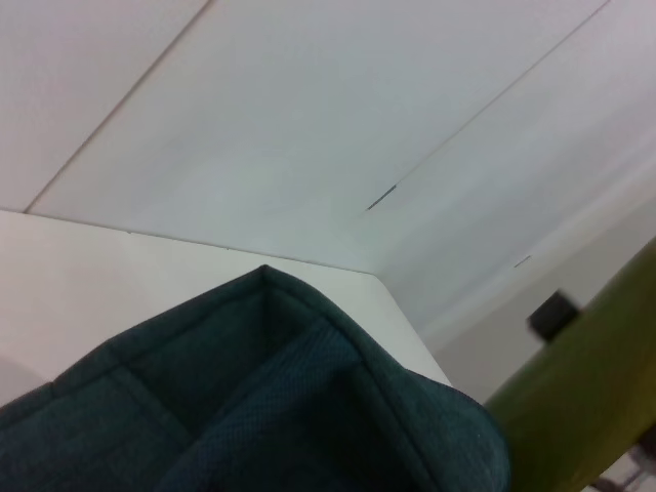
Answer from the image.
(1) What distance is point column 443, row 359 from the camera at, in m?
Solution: 1.768 meters
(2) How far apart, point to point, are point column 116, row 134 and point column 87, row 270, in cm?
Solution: 10.5 centimeters
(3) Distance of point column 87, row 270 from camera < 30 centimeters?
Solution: no
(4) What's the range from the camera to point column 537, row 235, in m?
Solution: 1.242 meters
